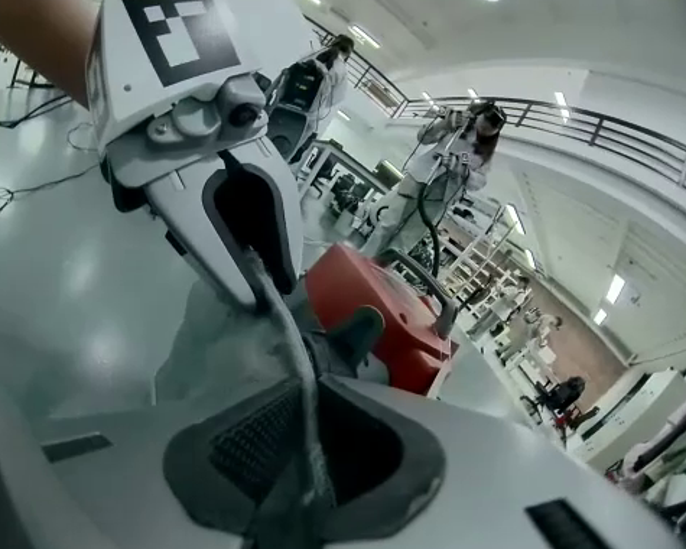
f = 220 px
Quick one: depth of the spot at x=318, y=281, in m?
The camera is 0.257 meters from the spot at x=318, y=281.

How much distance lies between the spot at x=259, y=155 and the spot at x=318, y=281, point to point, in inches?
Around 6.1 inches.

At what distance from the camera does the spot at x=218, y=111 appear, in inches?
Approximately 4.3 inches.

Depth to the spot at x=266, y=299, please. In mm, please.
Estimated at 139 millimeters.

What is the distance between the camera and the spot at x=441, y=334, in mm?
243 millimeters from the camera.

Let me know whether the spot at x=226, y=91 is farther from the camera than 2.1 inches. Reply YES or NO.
YES

